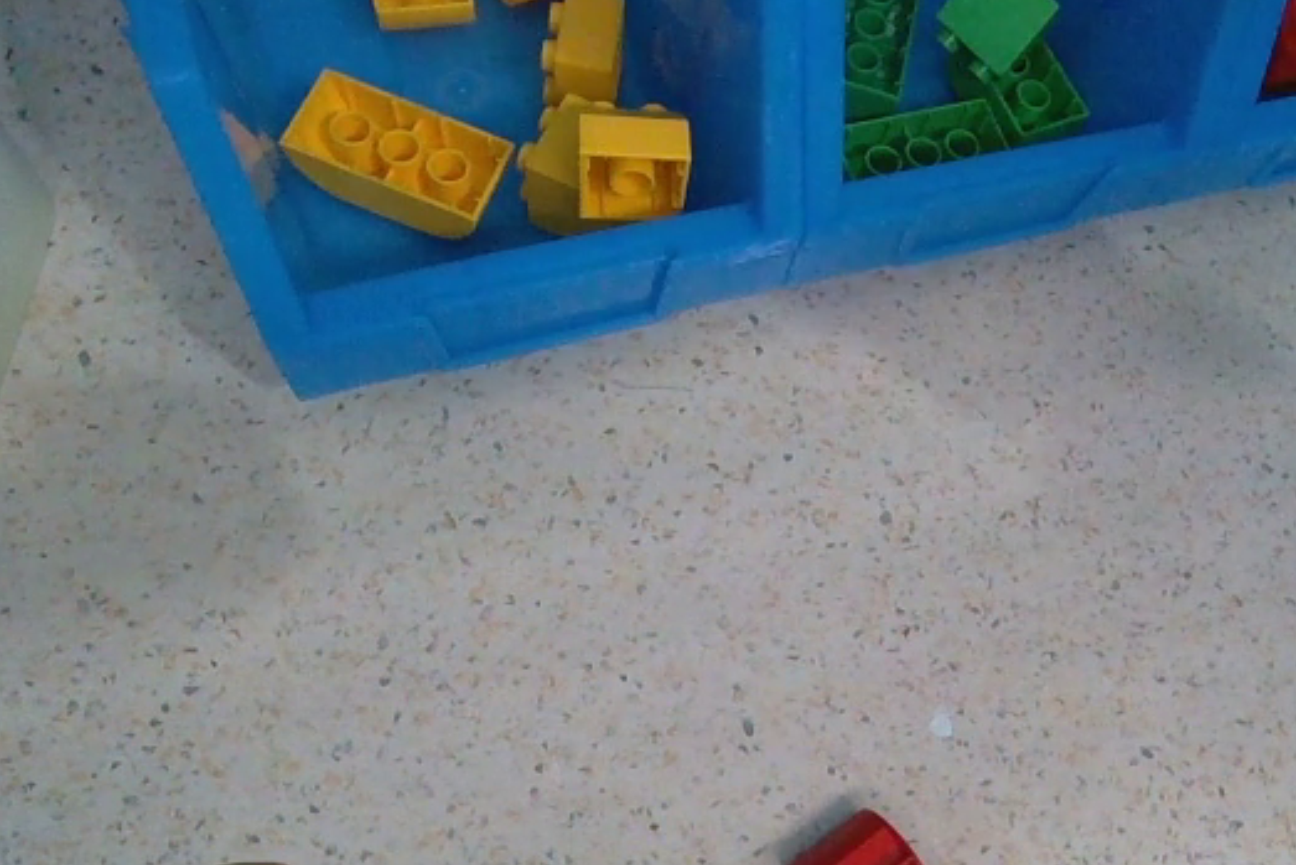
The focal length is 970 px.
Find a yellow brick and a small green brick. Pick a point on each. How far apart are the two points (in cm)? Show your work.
Yellow brick: pixel (382, 152), depth ≈ 30.1 cm
Small green brick: pixel (950, 132), depth ≈ 35.1 cm
Offset across the image ≈ 19.0 cm
Depth offset = 35.1 - 30.1 = 5.0 cm
Total distance = √(offset across the image² + depth offset²) = √(19.0² + 5.0²) = 19.6 cm
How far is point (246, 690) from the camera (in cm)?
27.8
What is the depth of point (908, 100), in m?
0.366
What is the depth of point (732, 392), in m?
0.331
